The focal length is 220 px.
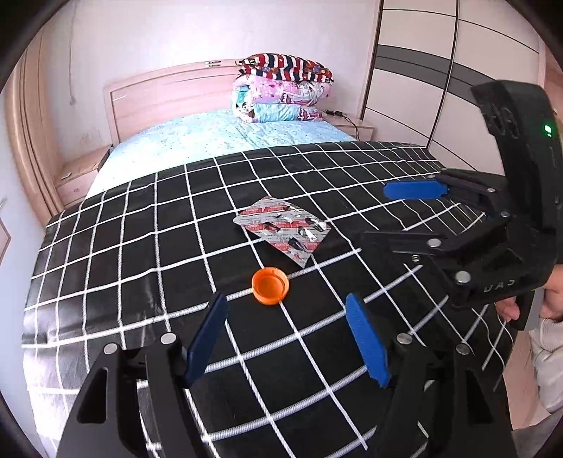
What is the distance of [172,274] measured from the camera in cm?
17.4

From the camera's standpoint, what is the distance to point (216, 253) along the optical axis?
0.196m

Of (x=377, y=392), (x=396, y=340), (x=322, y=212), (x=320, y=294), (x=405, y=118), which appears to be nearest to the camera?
(x=396, y=340)

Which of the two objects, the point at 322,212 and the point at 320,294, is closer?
the point at 320,294

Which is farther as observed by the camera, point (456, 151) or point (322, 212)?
point (456, 151)

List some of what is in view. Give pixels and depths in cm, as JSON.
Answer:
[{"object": "empty blister pack", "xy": [287, 229], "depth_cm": 20.8}, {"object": "orange bottle cap", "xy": [270, 285], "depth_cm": 17.1}, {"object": "black checked bedspread", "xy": [141, 254], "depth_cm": 18.2}]

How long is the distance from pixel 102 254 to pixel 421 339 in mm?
335

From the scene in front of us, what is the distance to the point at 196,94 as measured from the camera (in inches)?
49.11

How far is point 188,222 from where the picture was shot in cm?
21.7

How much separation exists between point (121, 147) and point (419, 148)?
166.4cm

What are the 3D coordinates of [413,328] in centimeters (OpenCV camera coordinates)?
(11.5, 8.0, 15.9)

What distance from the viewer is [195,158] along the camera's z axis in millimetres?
859

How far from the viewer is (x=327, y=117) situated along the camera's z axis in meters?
1.644

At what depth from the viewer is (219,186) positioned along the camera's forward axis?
0.864 ft

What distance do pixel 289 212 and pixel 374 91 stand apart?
222.5 centimetres

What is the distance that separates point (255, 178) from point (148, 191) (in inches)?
6.02

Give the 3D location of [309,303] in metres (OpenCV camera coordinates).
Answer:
(0.019, 0.051, 0.172)

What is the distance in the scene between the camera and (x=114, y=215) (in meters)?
0.210
